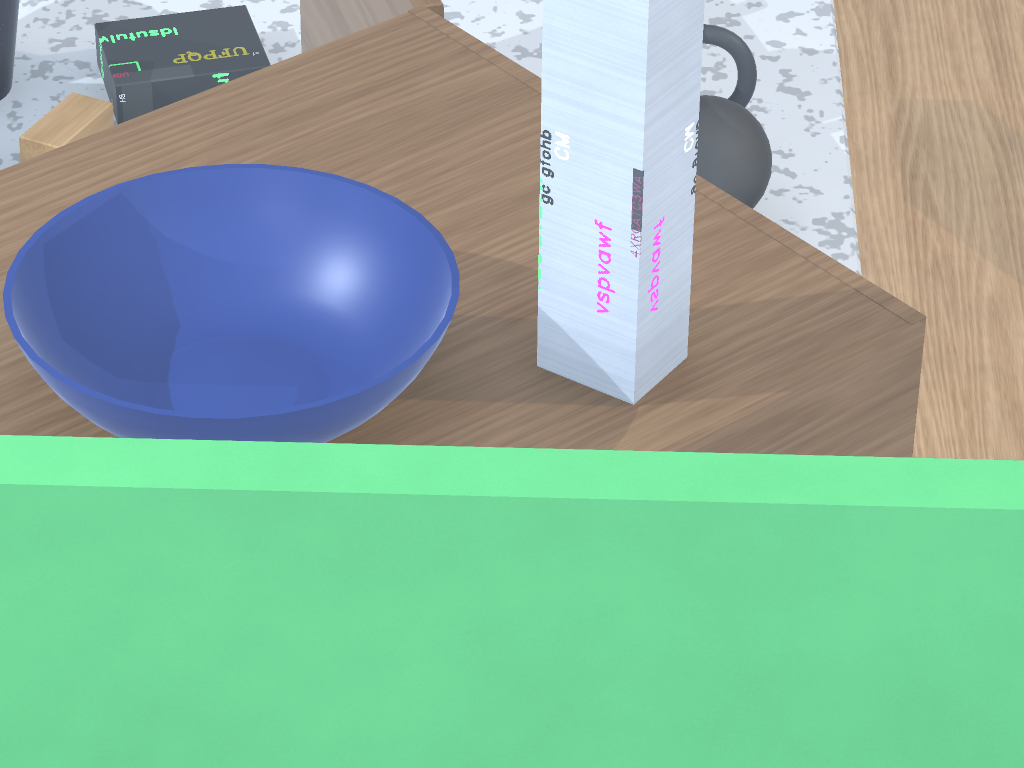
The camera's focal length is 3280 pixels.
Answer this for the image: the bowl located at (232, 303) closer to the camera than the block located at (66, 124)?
yes
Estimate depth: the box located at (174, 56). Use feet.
approximately 5.7 feet
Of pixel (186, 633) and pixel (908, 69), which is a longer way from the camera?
pixel (908, 69)
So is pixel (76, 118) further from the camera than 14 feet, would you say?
no
